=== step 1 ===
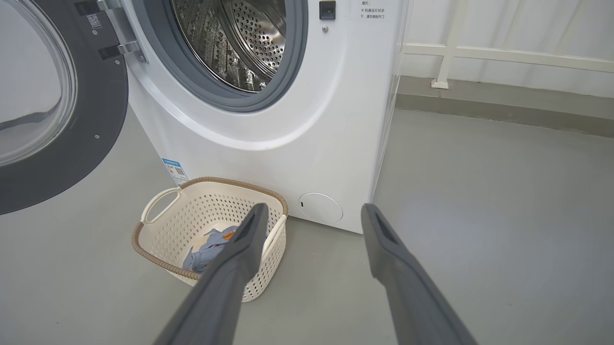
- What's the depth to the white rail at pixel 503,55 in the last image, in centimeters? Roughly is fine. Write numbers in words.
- eighty-three centimetres
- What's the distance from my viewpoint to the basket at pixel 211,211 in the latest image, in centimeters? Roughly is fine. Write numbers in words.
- fifty-eight centimetres
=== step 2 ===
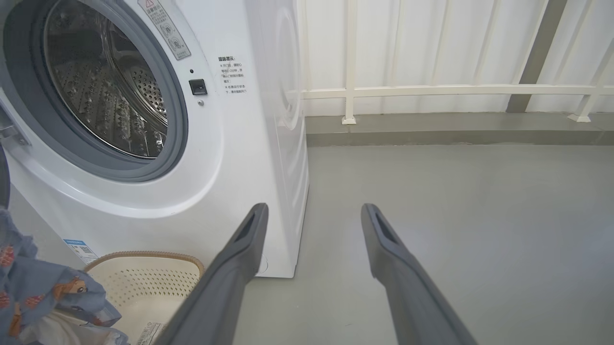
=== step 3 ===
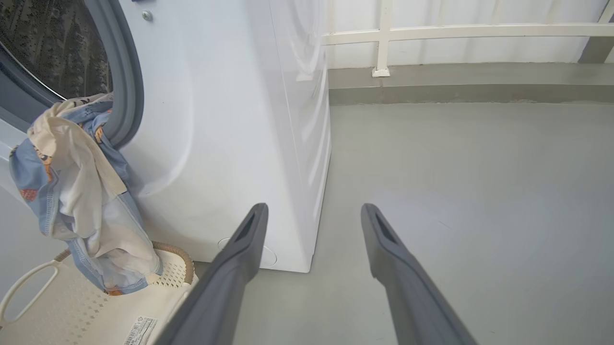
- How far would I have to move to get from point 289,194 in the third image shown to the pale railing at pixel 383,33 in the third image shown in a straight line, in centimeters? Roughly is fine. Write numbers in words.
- seventy-eight centimetres
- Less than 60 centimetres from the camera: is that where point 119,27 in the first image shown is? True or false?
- true
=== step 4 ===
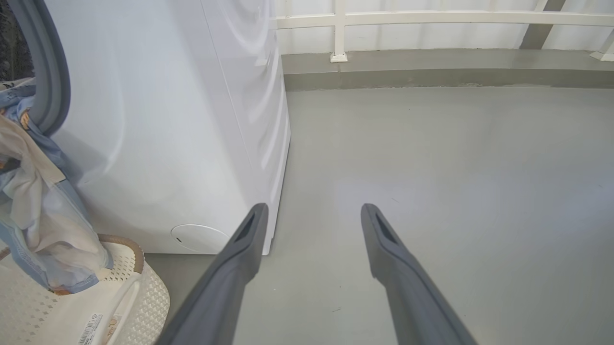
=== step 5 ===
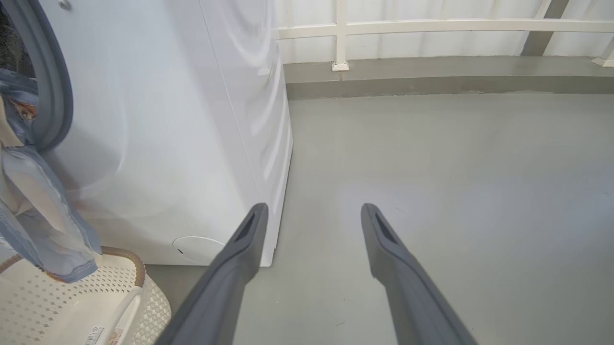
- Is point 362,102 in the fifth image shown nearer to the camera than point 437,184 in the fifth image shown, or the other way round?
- point 437,184 in the fifth image shown
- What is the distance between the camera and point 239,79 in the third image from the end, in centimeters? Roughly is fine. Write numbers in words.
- twenty centimetres
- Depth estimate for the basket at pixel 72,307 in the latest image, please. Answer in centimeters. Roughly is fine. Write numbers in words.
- forty centimetres
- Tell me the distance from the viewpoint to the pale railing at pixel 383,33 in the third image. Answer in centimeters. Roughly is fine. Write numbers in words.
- eighty-one centimetres
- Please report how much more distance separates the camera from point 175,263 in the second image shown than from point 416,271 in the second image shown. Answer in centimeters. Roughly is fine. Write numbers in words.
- forty centimetres
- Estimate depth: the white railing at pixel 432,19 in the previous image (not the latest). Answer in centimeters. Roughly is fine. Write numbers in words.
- eighty-one centimetres
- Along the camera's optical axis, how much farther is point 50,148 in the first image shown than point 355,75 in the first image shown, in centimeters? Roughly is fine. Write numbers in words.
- seven centimetres
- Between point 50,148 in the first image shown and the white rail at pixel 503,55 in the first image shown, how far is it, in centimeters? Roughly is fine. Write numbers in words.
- one hundred thirty centimetres
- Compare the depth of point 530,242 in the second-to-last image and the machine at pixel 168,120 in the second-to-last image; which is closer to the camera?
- the machine at pixel 168,120 in the second-to-last image
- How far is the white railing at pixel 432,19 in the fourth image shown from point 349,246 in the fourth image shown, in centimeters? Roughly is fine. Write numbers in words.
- eighty-five centimetres
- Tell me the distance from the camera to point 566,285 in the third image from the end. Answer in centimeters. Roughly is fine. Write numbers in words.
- thirty-six centimetres
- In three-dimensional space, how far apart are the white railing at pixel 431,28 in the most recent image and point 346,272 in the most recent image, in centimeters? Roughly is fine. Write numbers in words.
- eighty-eight centimetres
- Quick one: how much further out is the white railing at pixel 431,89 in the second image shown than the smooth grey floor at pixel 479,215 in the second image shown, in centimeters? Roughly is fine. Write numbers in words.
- thirty-five centimetres
